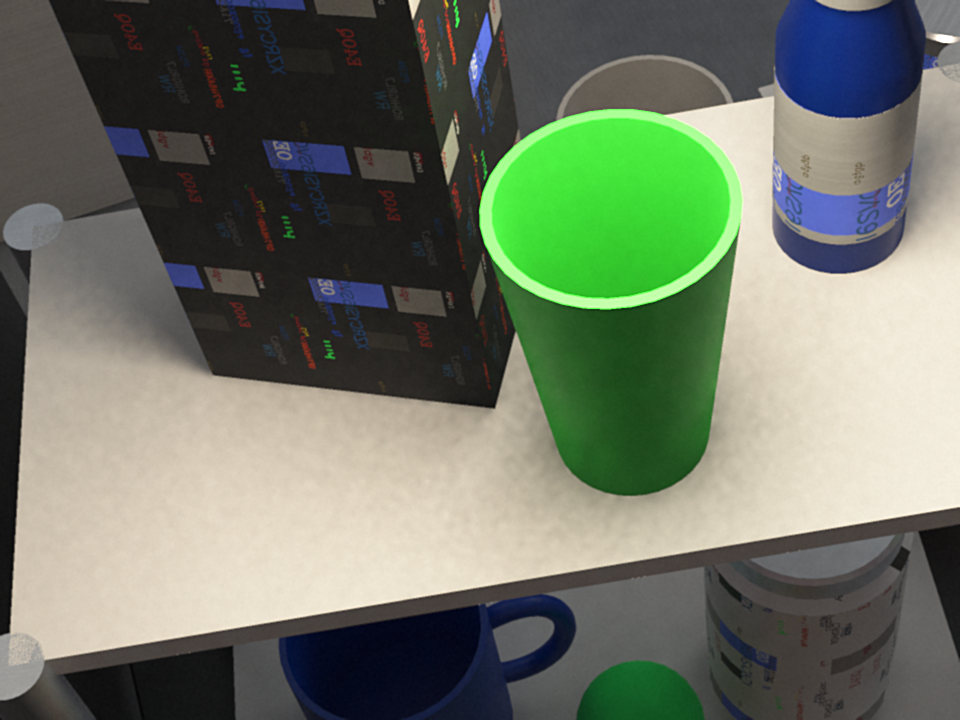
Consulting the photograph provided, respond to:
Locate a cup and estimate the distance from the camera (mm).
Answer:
(610, 241), 484 mm

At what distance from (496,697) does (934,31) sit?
1.281 feet

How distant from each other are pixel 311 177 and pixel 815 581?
11.09 inches

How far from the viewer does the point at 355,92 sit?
1.381ft

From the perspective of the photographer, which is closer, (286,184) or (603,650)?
(286,184)

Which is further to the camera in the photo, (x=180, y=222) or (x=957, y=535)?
(x=957, y=535)

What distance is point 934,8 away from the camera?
84.1 centimetres

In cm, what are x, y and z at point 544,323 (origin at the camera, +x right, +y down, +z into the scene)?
(1.6, -0.9, 42.9)

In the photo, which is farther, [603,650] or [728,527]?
[603,650]

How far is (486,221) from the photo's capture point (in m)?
0.434

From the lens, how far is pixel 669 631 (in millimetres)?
793

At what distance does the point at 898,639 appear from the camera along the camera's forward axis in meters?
0.776

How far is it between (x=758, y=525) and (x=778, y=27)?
145mm

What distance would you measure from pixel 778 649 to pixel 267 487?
0.253 metres

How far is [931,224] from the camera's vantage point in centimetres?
54.8

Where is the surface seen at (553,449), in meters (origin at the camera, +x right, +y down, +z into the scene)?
(0.022, 0.027, 0.515)

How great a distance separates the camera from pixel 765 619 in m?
0.659

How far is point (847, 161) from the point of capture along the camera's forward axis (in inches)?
19.60
